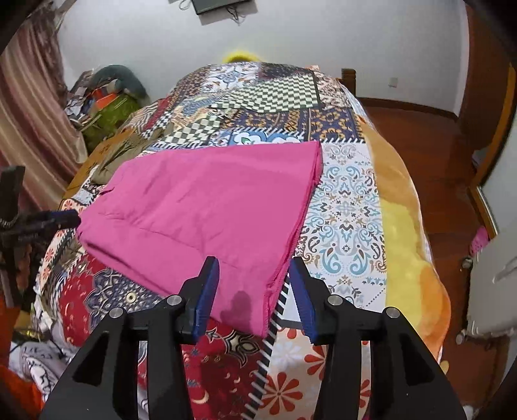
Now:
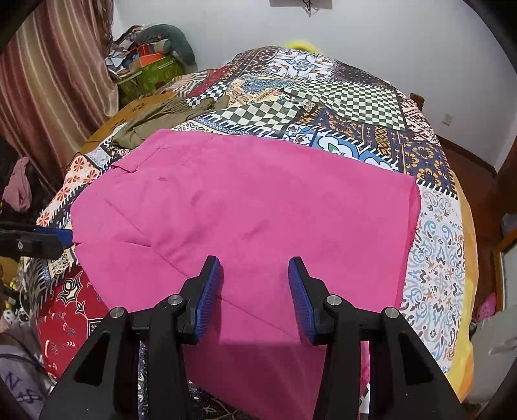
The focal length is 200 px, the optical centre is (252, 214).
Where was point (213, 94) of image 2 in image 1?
[162, 123]
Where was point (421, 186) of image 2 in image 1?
[323, 143]
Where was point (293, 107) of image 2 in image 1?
[217, 119]
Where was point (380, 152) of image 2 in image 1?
[286, 130]
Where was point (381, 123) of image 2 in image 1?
[295, 106]
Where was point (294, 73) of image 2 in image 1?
[224, 87]
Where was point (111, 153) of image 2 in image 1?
[93, 191]
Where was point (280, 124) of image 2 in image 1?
[206, 135]
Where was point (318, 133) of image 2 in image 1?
[234, 133]
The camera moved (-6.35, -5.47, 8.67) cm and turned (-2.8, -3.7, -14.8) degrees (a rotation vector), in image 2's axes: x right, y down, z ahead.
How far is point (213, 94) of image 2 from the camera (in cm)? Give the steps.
Same point in image 1: (162, 123)
Lens distortion: too large to triangulate
Depth by eye ≈ 45.4 cm
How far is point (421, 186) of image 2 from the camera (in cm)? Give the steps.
Same point in image 1: (323, 143)
Lens distortion: too large to triangulate
Depth by eye ≈ 19.1 cm
